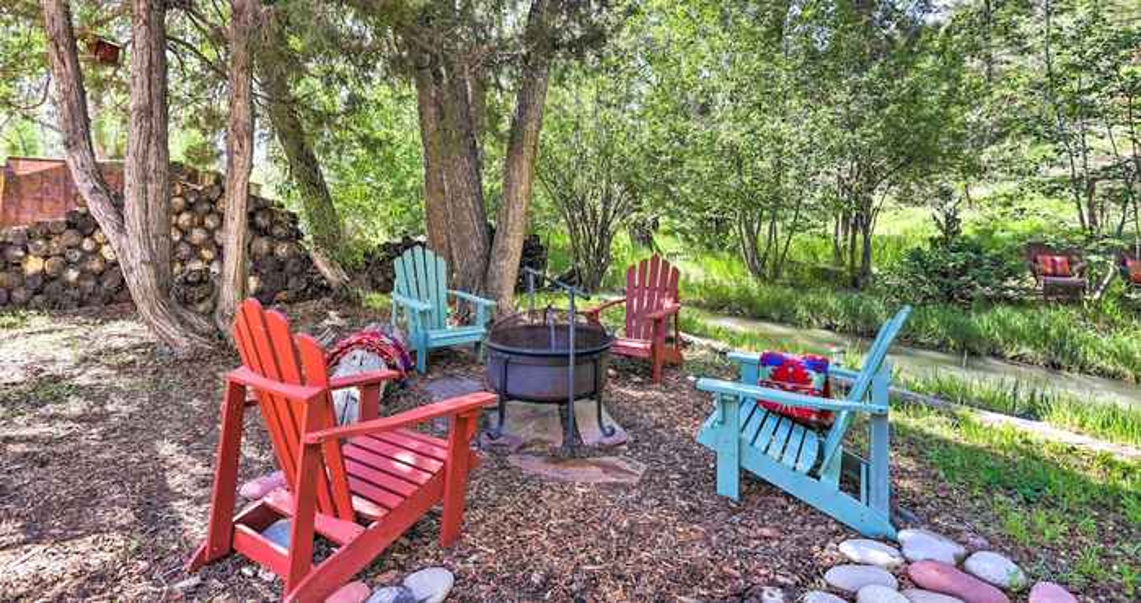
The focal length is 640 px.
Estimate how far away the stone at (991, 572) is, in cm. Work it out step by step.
Edges: (966, 557), (1027, 582)
Physical size ~ 17.9 cm
Apparent size = sqrt((1027 - 966)**2 + (582 - 557)**2) = 66 px
Distance from the camera = focal length * physical size / apparent size = 640 * 17.9 / 66 = 173.6 cm
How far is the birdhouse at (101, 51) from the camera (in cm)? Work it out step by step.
Edges: (86, 44), (120, 58)
Physical size ~ 22.7 cm
Apparent size = sqrt((120 - 86)**2 + (58 - 44)**2) = 37 px
Distance from the camera = focal length * physical size / apparent size = 640 * 22.7 / 37 = 392.6 cm
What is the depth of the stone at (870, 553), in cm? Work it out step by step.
Edges: (837, 546), (903, 558)
Physical size ~ 19.1 cm
Apparent size = sqrt((903 - 837)**2 + (558 - 546)**2) = 67 px
Distance from the camera = focal length * physical size / apparent size = 640 * 19.1 / 67 = 182.4 cm
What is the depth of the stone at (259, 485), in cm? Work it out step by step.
Edges: (239, 495), (284, 477)
Physical size ~ 16.0 cm
Apparent size = sqrt((284 - 239)**2 + (495 - 477)**2) = 48 px
Distance from the camera = focal length * physical size / apparent size = 640 * 16.0 / 48 = 213.3 cm
